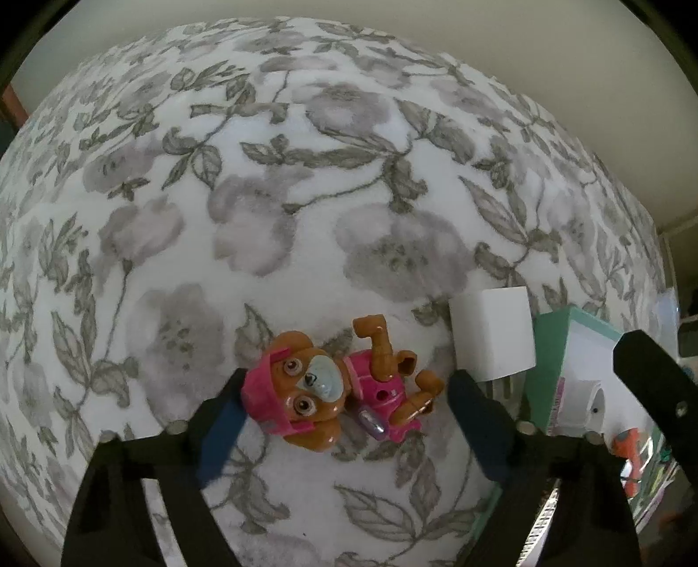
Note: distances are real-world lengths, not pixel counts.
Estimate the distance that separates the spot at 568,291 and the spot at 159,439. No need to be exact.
Just about 25 cm.

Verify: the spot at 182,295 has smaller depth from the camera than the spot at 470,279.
Yes

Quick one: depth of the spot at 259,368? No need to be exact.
I'd estimate 9 cm.

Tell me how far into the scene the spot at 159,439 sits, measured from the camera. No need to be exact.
The camera is 6 cm from the spot at 159,439.

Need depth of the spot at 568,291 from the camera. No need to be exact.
The camera is 16 cm from the spot at 568,291.

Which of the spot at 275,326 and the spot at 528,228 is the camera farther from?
I think the spot at 528,228.

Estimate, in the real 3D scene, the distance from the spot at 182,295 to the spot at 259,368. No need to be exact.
I get 7 cm.

